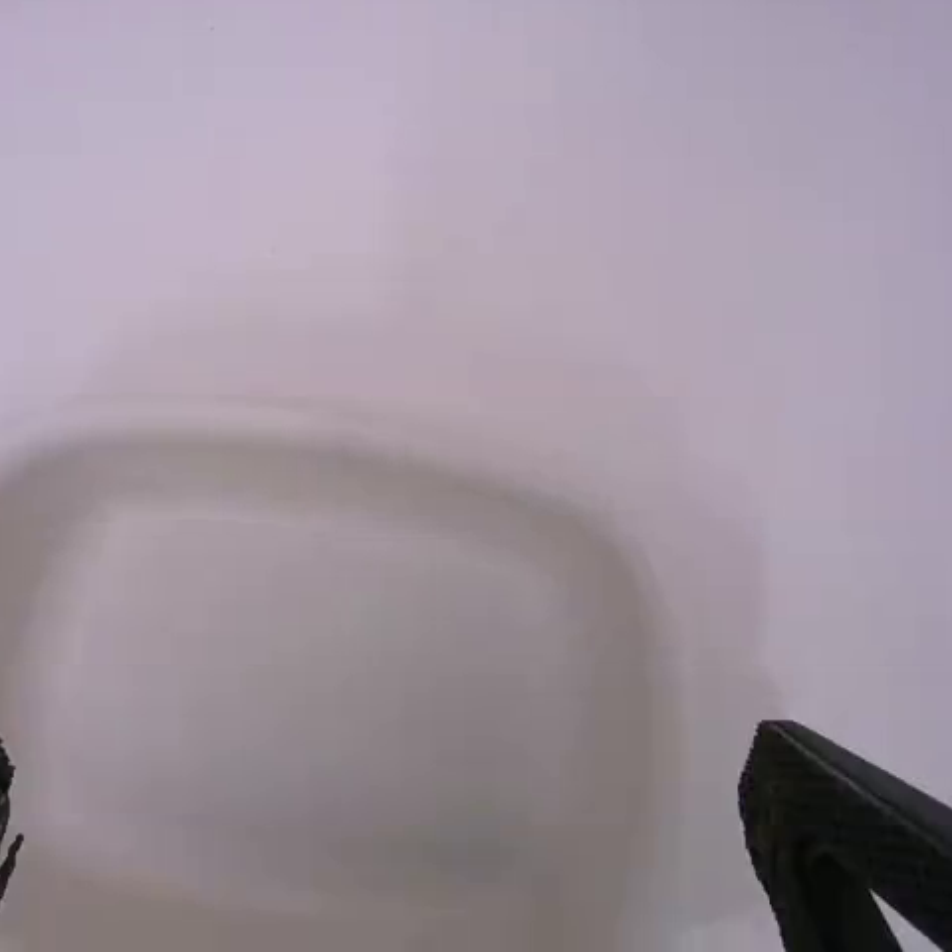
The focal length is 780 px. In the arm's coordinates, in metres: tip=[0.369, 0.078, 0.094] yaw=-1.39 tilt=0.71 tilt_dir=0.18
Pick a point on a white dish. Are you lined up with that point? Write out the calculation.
White dish: pixel (308, 679)
Where the gripper would land, going straight down: (382, 727)
Error right in the picture ≈ -0.021 m
Error up in the picture ≈ 0.013 m
Picture right, in the arm's axes = (cos(yaw), sin(yaw)) = (cos(-1.39), sin(-1.39)) = (0.180, -0.984)
Picture up, in the arm's axes = (-sin(yaw), cos(yaw)) = (0.984, 0.180)
Move = error right × picture right + error up × picture up = -0.021 × (0.180, -0.984) + 0.013 × (0.984, 0.180) = (0.009, 0.023) m
Target = tip + move = (0.369, 0.078) + (0.009, 0.023) = (0.378, 0.101) m
Distance to move = √(0.009² + 0.023²) = 0.025 m
Lined up (within 0.02 m)? 0.025 ≥ 0.02, so no
